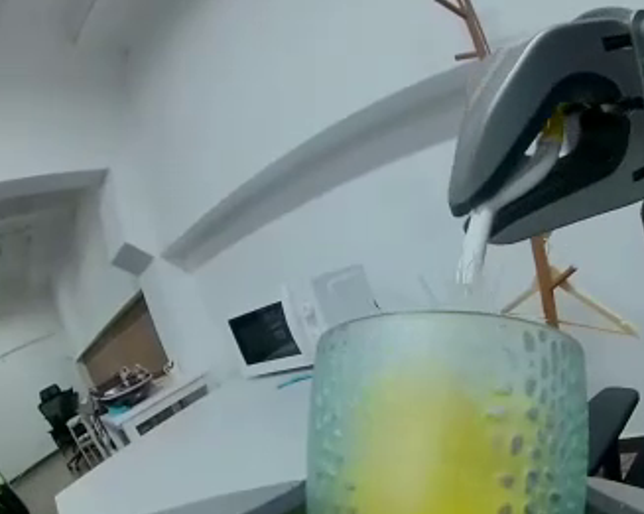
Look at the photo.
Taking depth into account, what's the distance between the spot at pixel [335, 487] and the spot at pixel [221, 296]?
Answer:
192.6 cm
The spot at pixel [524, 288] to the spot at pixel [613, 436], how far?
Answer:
64.7 cm
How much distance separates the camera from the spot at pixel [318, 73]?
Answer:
109.6 cm
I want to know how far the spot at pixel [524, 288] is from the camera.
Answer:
81.7 cm
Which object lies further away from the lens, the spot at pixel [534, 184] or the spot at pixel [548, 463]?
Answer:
the spot at pixel [534, 184]
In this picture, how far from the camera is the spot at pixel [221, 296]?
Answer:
187.6 cm
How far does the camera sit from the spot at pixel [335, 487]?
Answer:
5.4 cm
